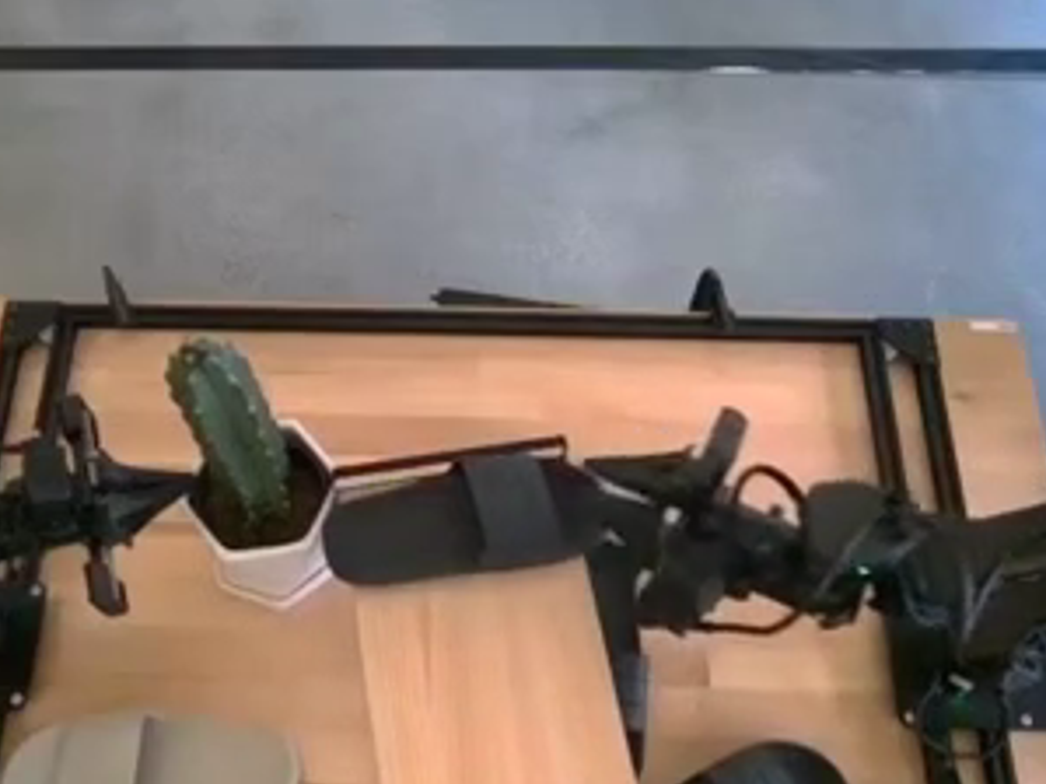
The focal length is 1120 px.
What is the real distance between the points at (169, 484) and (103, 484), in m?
0.05
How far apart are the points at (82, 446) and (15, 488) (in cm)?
6.4
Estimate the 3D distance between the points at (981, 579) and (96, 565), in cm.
64.2
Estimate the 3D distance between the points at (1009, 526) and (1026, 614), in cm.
17.2
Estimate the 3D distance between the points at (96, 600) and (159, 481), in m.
0.11
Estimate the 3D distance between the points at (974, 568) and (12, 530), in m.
0.71
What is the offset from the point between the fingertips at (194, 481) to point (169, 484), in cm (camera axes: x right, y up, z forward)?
-1.8, -0.3, -1.1
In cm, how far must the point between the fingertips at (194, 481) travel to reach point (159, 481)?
2.8
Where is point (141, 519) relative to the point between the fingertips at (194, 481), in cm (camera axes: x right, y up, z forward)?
-4.3, -3.2, 0.0
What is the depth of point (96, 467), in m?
0.91
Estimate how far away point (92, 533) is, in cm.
88.0
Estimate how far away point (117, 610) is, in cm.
88.3
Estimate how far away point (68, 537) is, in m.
0.89
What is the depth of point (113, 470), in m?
0.90
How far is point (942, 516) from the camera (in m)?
0.78
